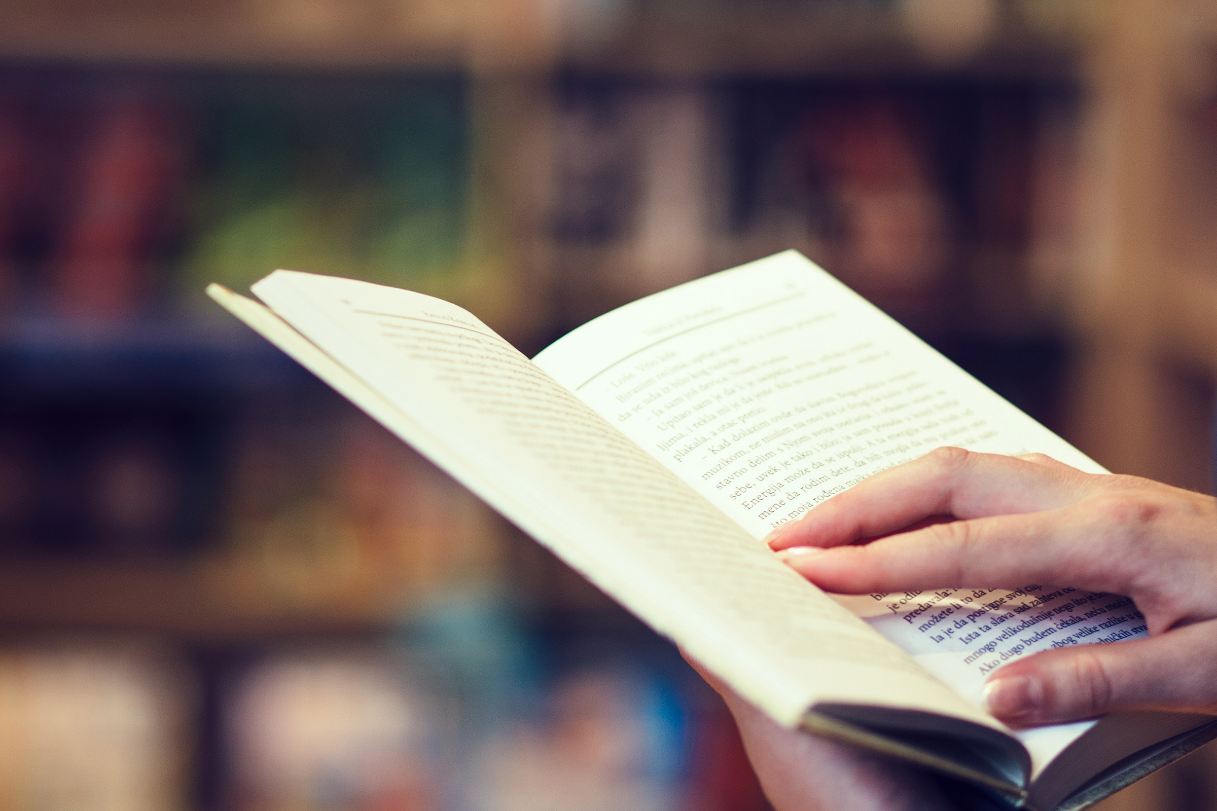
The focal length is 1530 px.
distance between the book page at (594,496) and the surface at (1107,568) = 13 centimetres.
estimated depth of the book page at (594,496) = 36 centimetres.
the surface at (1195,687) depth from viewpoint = 37 centimetres.
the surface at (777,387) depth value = 45 centimetres.
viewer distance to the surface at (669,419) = 43 centimetres.
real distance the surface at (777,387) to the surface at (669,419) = 4 centimetres.
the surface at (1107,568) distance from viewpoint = 38 centimetres.
